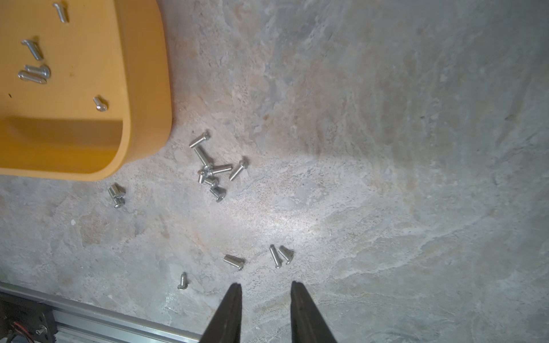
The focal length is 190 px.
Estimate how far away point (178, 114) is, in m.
0.191
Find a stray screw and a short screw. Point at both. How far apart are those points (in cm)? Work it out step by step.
Stray screw: at (271, 248), depth: about 20.4 cm
Short screw: at (231, 260), depth: about 21.7 cm
Offset in the image plane: about 4.8 cm
Depth offset = 21.7 - 20.4 = 1.3 cm
Total distance = sqrt(offset in the image plane^2 + depth offset^2) = sqrt(4.8^2 + 1.3^2) = 5.0 cm
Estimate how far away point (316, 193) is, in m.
0.185
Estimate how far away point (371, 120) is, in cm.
16.0
